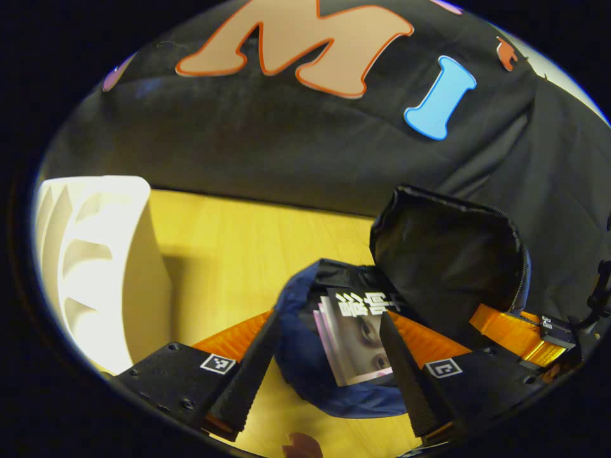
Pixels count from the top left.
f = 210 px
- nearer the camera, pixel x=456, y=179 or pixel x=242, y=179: pixel x=242, y=179
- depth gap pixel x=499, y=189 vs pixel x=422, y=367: 43.6 cm
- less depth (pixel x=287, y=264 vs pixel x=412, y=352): pixel x=412, y=352
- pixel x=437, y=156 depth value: 44.8 cm
